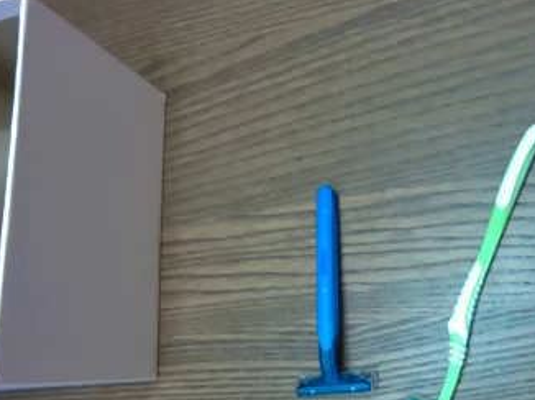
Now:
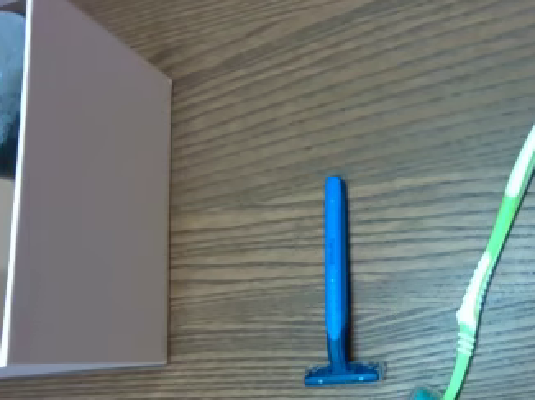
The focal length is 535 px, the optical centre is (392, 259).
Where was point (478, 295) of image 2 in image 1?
[469, 306]
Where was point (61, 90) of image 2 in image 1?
[52, 102]
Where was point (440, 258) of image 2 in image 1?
[431, 268]
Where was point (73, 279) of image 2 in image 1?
[63, 291]
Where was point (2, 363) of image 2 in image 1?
out of view
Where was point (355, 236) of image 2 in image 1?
[347, 247]
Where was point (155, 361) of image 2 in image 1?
[142, 378]
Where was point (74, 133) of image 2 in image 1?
[65, 145]
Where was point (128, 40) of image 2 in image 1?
[120, 51]
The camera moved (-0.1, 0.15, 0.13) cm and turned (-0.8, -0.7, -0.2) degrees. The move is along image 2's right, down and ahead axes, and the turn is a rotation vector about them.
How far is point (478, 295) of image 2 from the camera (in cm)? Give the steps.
In image 1: (469, 306)
Lens distortion: small
Corrected for the turn = (469, 306) rotated by (0.8, 0.7, 0.2) degrees = (475, 299)
Parallax in y = 299 - 295 = 4 px, too small to triangulate
Depth by eye ≈ 26.6 cm
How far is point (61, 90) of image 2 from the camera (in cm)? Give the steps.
In image 1: (52, 102)
Lens distortion: small
Corrected for the turn = (52, 102) rotated by (0.8, 0.7, 0.2) degrees = (60, 94)
Parallax in y = 94 - 90 = 4 px, too small to triangulate
Depth by eye ≈ 25.7 cm
